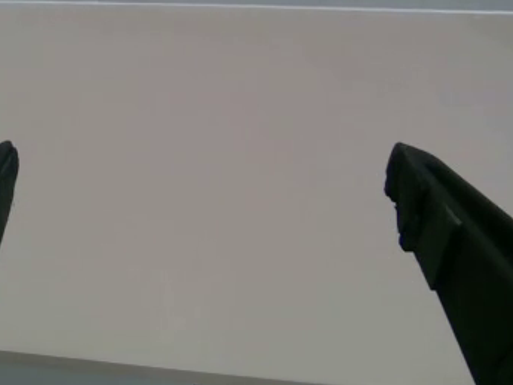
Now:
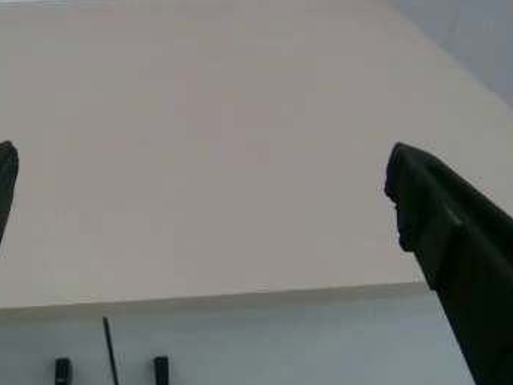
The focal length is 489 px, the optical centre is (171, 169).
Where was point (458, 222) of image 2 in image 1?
on the gripper
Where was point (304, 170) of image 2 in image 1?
hidden
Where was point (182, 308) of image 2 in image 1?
out of view
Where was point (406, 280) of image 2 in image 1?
out of view
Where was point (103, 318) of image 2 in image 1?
out of view
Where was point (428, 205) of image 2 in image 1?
on the gripper
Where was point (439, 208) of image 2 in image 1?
on the gripper
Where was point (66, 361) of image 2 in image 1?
out of view
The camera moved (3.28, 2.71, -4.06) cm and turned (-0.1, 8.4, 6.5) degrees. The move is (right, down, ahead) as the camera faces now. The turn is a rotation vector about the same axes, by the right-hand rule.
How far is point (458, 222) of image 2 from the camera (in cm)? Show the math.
Match in image 1: it moves with the camera, so can't triangulate
Depth by eye ≈ 9.3 cm
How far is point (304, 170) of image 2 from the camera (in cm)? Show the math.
Match in image 1: hidden, so can't triangulate
Depth by eye ≈ 41.2 cm
